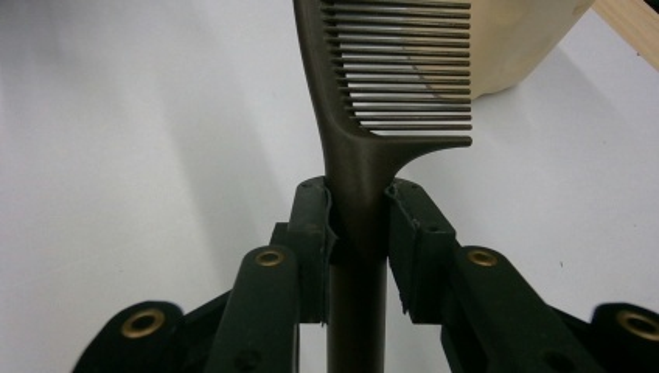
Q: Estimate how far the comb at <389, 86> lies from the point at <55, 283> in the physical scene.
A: 20.0 centimetres
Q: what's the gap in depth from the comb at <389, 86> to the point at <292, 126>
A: 13.4 centimetres
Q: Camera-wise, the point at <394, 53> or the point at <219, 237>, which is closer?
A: the point at <394, 53>
